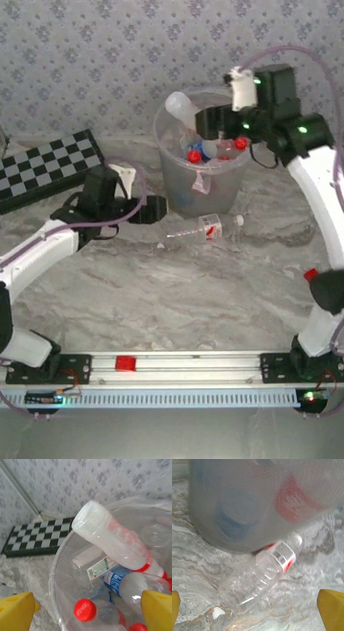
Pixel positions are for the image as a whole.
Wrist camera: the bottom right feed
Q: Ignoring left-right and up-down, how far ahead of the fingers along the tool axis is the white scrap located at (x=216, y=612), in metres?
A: 0.097 metres
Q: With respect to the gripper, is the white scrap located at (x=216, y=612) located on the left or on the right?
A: Left
